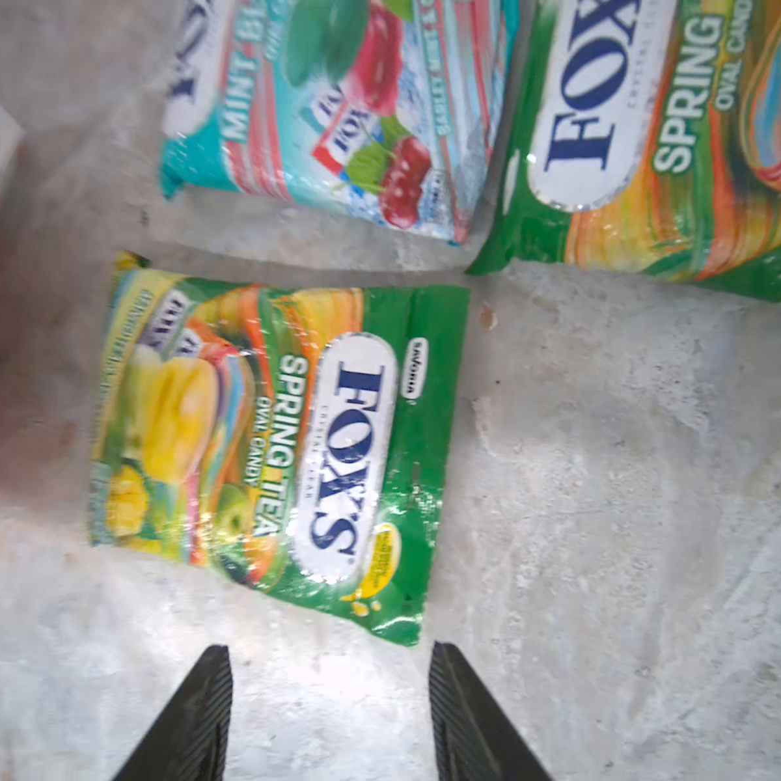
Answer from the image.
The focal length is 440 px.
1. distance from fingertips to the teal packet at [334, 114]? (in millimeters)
184
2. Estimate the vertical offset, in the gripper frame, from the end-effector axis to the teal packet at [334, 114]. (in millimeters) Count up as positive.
111
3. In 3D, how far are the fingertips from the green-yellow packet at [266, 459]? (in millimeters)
101
